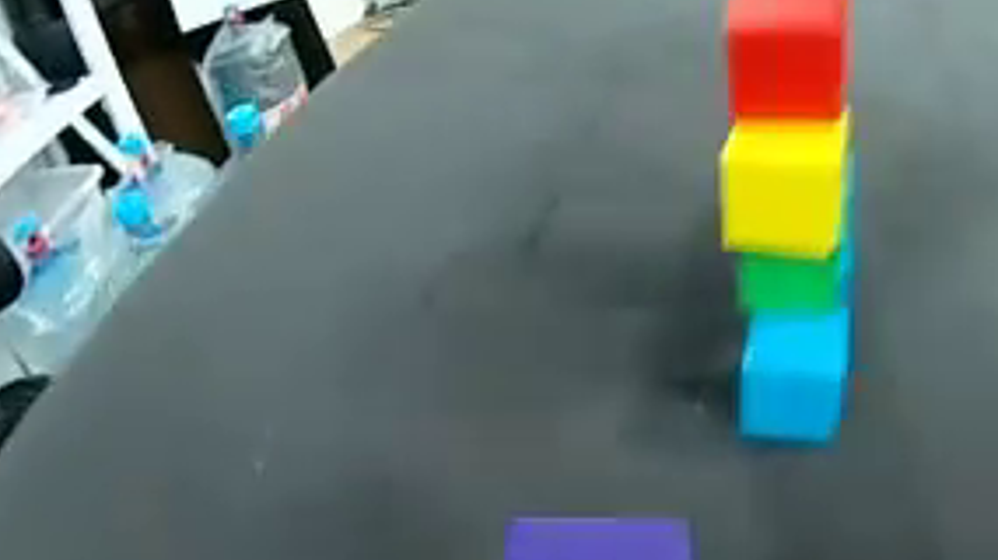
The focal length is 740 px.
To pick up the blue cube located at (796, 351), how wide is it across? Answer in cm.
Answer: 3.1
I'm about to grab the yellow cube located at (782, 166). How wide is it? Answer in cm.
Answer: 3.3
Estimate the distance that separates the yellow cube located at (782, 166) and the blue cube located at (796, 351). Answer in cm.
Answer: 5.8
